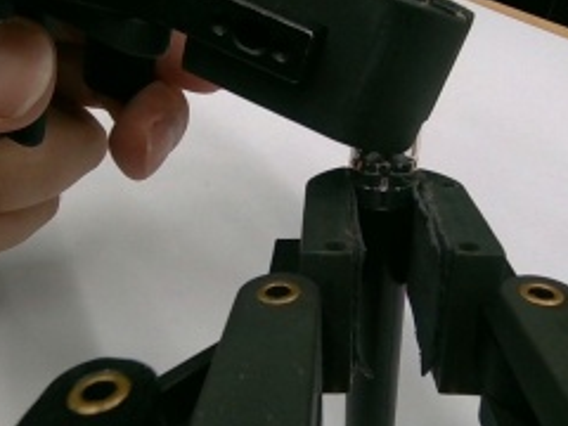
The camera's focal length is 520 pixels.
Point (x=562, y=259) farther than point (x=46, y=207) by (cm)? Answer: About 5.1 cm
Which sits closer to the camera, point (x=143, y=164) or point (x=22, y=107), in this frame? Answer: Point (x=22, y=107)
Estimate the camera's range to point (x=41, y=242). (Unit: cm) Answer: About 20.8 cm
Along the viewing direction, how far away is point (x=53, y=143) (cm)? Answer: About 13.9 cm
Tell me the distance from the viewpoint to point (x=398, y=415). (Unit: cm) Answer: About 15.1 cm
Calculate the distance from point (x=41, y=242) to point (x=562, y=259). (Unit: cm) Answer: About 20.8 cm
